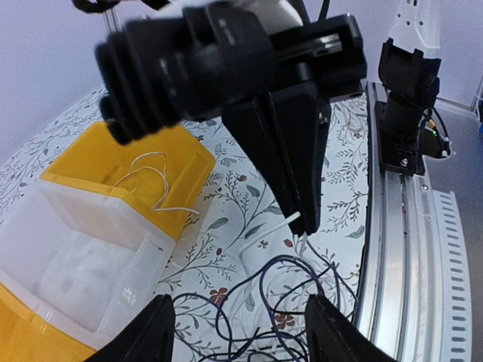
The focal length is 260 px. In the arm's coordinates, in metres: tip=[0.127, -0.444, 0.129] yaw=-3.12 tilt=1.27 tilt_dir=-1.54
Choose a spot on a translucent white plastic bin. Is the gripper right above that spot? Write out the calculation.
Translucent white plastic bin: at (84, 260)
Going straight down, the gripper lands at: (248, 352)
Error right in the image ≈ -0.182 m
Error up in the image ≈ 0.083 m
Image right, in the arm's axes = (cos(yaw), sin(yaw)) = (cos(-3.12), sin(-3.12)) = (-1.000, -0.022)
Image up, in the arm's axes = (-sin(yaw), cos(yaw)) = (0.022, -1.000)
Move = error right × image right + error up × image up = -0.182 × (-1.000, -0.022) + 0.083 × (0.022, -1.000) = (0.184, -0.079) m
Goal = tip + move = (0.127, -0.444) + (0.184, -0.079) = (0.311, -0.523) m
Length of the move = √(0.184² + (-0.079)²) = 0.200 m
Lined up (within 0.02 m)? 0.200 ≥ 0.02, so no
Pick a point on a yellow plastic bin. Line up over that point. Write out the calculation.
Yellow plastic bin: at (91, 166)
Going straight down, the gripper lands at: (248, 352)
Error right in the image ≈ -0.208 m
Error up in the image ≈ 0.208 m
Image right, in the arm's axes = (cos(yaw), sin(yaw)) = (cos(-3.12), sin(-3.12)) = (-1.000, -0.022)
Image up, in the arm's axes = (-sin(yaw), cos(yaw)) = (0.022, -1.000)
Move = error right × image right + error up × image up = -0.208 × (-1.000, -0.022) + 0.208 × (0.022, -1.000) = (0.213, -0.203) m
Goal = tip + move = (0.127, -0.444) + (0.213, -0.203) = (0.340, -0.647) m
Length of the move = √(0.213² + (-0.203)²) = 0.294 m
Lined up already (within 0.02 m)? 0.294 ≥ 0.02, so no
